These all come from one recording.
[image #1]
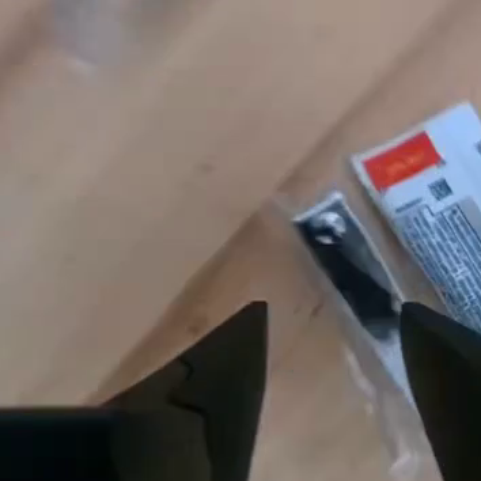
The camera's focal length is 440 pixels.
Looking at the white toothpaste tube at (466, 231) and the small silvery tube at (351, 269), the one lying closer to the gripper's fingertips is the small silvery tube.
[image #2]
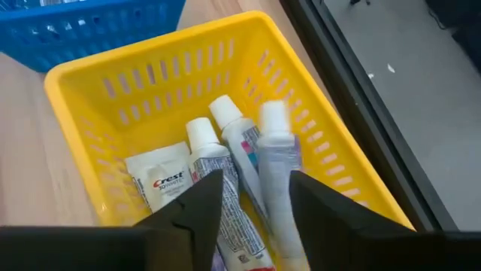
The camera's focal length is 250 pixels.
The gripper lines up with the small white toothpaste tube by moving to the left.
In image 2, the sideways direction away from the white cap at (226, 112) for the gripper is right.
